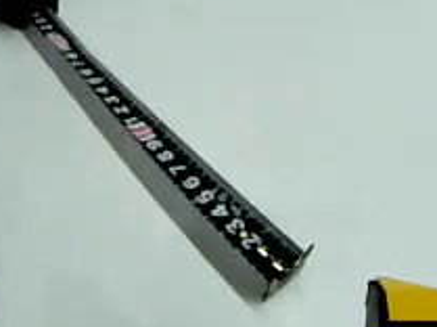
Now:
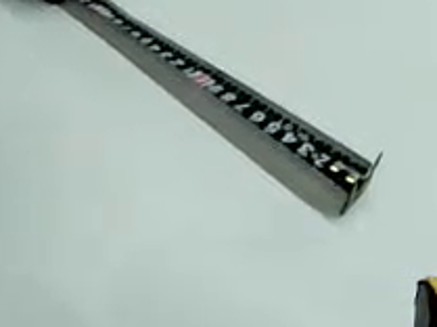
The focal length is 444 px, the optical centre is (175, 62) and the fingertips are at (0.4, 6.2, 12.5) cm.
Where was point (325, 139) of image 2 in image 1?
[258, 216]
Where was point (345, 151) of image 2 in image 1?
[276, 234]
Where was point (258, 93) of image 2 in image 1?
[196, 154]
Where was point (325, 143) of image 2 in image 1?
[257, 221]
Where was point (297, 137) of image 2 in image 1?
[229, 210]
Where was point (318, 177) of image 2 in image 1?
[242, 260]
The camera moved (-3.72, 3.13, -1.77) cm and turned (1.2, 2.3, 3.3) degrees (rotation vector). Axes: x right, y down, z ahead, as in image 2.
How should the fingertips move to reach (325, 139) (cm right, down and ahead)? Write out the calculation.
Same point in image 1: (258, 216)
Lens distortion: large, but it mostly cancels out here
Corrected for the turn = (258, 216) rotated by (-1.2, -2.3, -3.3) degrees = (249, 221)
Shift in y = 221 - 139 = 82 px
Pixels from centre = 221 - 62 = 159 px
Depth = (focal length * move down - pixels from centre * move ahead) / shift = (444 * 3.13 - 159 * (-1.77)) / 82 = (1389.72 - (-281.43)) / 82 = 1671.15 / 82 = 20.4 cm
Right of the camera ≈ 7.3 cm
Down from the camera ≈ 3.7 cm
From the fingertips = (right, down, depth) - fingertips = (7.3, 3.7, 20.4) - (0.4, 6.2, 12.5) = (6.9, -2.5, 7.9) cm
Is that point where the fingertips would close? no
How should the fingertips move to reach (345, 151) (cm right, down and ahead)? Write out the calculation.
Same point in image 1: (276, 234)
Lens distortion: large, but it mostly cancels out here
Corrected for the turn = (276, 234) rotated by (-1.2, -2.3, -3.3) degrees = (268, 238)
Shift in y = 238 - 151 = 87 px
Pixels from centre = 238 - 62 = 176 px
Depth = (focal length * move down - pixels from centre * move ahead) / shift = (444 * 3.13 - 176 * (-1.77)) / 87 = (1389.72 - (-311.52)) / 87 = 1701.24 / 87 = 19.6 cm
Right of the camera ≈ 8.0 cm
Down from the camera ≈ 4.2 cm
From the fingertips = (right, down, depth) - fingertips = (8.0, 4.2, 19.6) - (0.4, 6.2, 12.5) = (7.6, -2.0, 7.1) cm
Is that point where the fingertips would close? no
